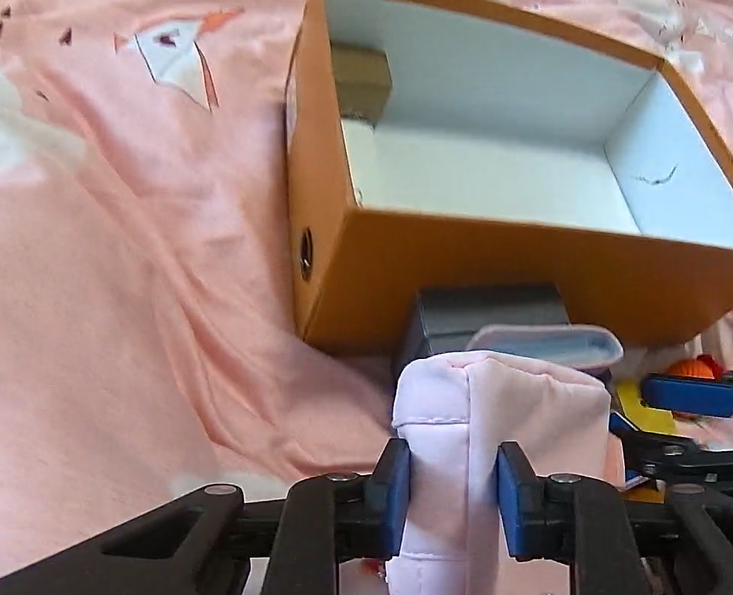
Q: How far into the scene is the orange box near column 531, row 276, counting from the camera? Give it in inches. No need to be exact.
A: roughly 10 in
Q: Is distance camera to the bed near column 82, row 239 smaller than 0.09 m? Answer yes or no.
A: no
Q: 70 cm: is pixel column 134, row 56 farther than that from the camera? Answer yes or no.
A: no
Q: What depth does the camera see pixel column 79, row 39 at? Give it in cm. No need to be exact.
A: roughly 35 cm
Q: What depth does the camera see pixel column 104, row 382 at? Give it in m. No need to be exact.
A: roughly 0.17 m
